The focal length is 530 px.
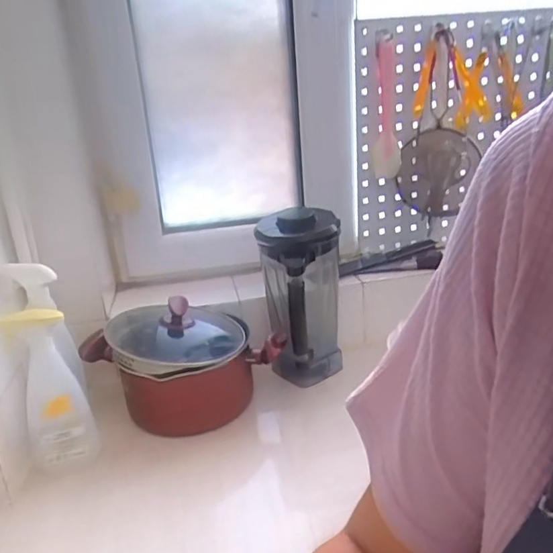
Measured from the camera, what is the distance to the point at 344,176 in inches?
47.02

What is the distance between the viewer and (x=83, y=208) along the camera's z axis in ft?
4.008

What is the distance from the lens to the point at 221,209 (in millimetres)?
1247

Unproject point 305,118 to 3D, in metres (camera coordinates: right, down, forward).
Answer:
(0.057, -0.314, 1.061)

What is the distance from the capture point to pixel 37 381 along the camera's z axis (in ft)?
2.714

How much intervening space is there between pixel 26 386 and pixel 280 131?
2.462 ft

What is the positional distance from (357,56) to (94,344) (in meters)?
0.747

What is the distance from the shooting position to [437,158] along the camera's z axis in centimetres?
112.0

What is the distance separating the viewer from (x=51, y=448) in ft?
2.668

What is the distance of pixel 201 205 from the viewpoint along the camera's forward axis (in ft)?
3.979

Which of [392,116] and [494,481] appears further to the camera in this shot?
[392,116]

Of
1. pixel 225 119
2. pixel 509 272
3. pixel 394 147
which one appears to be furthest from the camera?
pixel 225 119

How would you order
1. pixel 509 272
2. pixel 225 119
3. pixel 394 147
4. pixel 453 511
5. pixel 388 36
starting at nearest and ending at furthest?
pixel 509 272 < pixel 453 511 < pixel 388 36 < pixel 394 147 < pixel 225 119

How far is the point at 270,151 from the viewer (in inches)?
48.70

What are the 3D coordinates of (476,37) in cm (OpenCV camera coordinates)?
(39.7, -47.6, 106.4)

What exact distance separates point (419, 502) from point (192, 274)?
1005mm

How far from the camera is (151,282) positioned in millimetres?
1238

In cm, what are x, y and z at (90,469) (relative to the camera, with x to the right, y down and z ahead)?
(-28.8, 30.0, 83.1)

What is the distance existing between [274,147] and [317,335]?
479mm

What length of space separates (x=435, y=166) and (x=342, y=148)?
201 mm

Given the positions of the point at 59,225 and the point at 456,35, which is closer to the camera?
the point at 456,35

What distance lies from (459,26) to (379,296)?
555 millimetres

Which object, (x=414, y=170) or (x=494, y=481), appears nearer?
(x=494, y=481)
